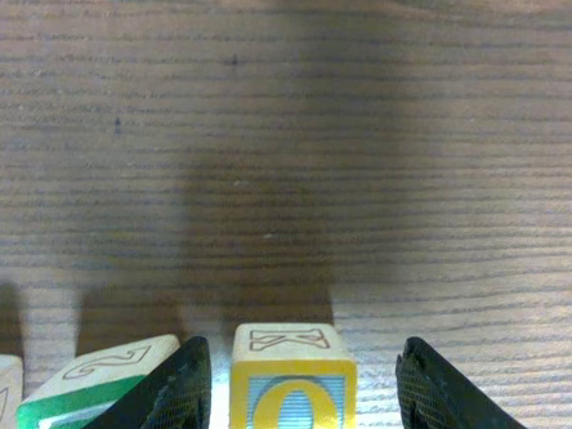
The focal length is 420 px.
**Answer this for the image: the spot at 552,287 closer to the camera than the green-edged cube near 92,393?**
no

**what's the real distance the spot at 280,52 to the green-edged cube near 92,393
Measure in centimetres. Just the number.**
10.1

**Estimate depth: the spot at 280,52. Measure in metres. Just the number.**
0.124

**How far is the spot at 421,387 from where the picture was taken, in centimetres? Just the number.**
7.2

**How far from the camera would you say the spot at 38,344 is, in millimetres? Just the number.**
120

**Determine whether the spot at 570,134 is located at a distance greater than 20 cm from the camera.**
no

